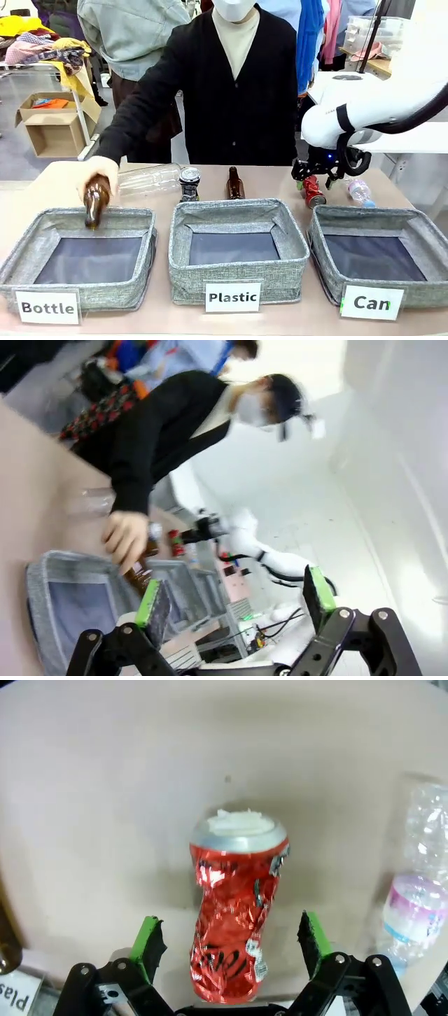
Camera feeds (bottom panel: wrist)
**Camera-to-spot at (202, 758) range? Use cm. Number only.**
14.7

**The spot at (36, 774) vs the spot at (394, 993), which is nearer the lens?**
spot at (394, 993)

**For this image, determine the depth of the spot at (229, 904). Use cm. Number only.**
13.4

**the depth at the spot at (222, 946)? Use cm. Number only.**
14.5

**I want to know how far the spot at (411, 794) is from the camera. Use cm. Number only.**
15.0

**Along the viewing direction, how far away is the spot at (369, 852)? Use cm. Number only.**
16.6

**How far do you reckon the spot at (36, 774) is from the spot at (229, 904)? Use cm. Number only.**
16.8

